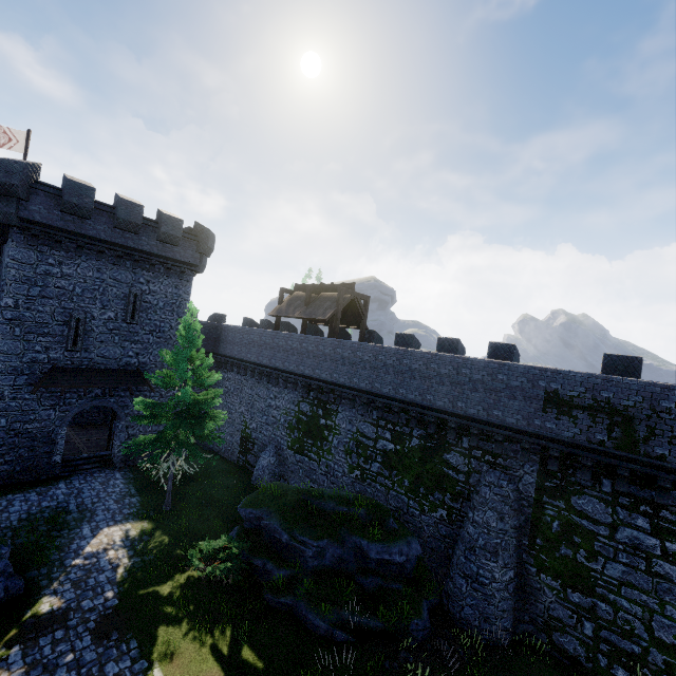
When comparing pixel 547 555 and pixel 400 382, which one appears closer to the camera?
pixel 547 555

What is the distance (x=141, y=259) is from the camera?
22.4 m

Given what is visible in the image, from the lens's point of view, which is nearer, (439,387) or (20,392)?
(439,387)

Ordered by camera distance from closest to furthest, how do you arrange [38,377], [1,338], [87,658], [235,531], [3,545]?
[87,658] < [3,545] < [235,531] < [1,338] < [38,377]

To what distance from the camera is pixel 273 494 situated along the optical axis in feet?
54.4

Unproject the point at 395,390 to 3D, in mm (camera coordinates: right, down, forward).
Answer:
(2927, 2659, 17188)

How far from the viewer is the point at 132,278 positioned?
872 inches

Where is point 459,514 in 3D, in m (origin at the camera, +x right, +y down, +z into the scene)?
(5.41, 7.84, 14.98)

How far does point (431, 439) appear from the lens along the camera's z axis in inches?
638

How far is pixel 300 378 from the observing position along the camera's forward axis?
72.2 feet

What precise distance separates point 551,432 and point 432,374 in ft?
17.0

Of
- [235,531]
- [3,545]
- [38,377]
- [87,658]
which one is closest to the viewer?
[87,658]

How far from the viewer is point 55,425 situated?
1992 centimetres

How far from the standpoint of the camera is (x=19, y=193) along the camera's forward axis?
56.5 ft

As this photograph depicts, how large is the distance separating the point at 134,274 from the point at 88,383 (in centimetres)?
741

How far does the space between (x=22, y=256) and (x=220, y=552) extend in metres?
18.5

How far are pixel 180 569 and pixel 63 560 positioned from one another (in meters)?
4.48

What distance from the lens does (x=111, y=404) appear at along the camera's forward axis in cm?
2188

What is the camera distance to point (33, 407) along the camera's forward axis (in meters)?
19.1

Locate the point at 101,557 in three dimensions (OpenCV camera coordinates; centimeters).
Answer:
(-951, 883, 1362)

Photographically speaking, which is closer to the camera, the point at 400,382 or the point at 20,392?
the point at 400,382

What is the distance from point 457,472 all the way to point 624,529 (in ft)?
18.9

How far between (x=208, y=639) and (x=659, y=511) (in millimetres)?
15142
